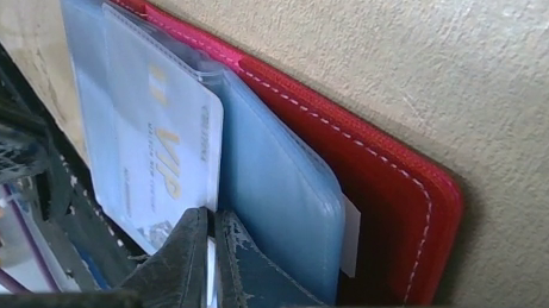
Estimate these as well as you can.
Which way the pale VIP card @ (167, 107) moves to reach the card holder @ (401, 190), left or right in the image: right.
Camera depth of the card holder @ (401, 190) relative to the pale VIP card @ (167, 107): closer.
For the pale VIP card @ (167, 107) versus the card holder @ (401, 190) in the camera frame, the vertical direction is up.
